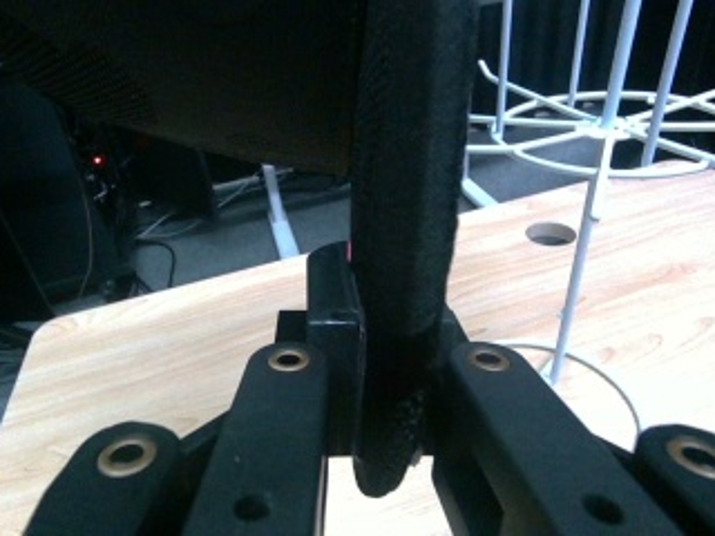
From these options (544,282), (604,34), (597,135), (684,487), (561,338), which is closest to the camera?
(684,487)

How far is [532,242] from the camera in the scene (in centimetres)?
52.0

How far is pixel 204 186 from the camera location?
1.520m

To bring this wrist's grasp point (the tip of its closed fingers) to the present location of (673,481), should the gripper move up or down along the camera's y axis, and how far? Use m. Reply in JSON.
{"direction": "down", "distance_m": 0.018}

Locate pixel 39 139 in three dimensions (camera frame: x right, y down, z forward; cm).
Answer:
(-82.2, -33.3, 117.1)

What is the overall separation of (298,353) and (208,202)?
1559 millimetres

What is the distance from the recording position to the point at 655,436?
0.064 meters

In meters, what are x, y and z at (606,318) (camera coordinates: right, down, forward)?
(0.203, 0.041, 0.416)

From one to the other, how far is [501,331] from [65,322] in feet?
1.393

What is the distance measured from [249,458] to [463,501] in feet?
0.124

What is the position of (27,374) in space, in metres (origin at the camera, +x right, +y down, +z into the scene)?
(-0.299, 0.097, 0.411)

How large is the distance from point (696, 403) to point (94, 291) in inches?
58.84

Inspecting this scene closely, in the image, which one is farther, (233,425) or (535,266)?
(535,266)

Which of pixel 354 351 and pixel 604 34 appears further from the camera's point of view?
pixel 604 34

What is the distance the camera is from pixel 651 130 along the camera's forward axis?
0.634ft

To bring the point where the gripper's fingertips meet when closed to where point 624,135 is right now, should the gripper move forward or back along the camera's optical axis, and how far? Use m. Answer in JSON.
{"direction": "forward", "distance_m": 0.114}

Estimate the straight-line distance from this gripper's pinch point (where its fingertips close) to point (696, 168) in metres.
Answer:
0.156

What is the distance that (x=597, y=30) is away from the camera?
1.849m

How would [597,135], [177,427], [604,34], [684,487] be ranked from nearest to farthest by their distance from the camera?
[684,487] → [597,135] → [177,427] → [604,34]

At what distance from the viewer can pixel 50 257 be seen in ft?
4.301

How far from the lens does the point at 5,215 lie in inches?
48.26

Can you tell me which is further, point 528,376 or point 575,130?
point 575,130

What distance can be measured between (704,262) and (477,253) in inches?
7.77

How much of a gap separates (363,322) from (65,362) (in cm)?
44.5

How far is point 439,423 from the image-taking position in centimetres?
8.2

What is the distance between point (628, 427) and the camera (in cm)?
33.1

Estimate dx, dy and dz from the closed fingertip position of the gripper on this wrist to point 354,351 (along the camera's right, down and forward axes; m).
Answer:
(-0.001, 0.007, -0.038)
